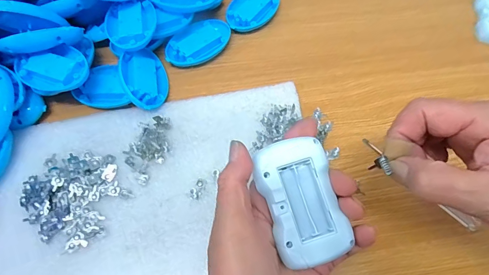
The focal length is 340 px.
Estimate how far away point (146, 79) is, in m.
0.362
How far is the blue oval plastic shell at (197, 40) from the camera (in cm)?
40.6
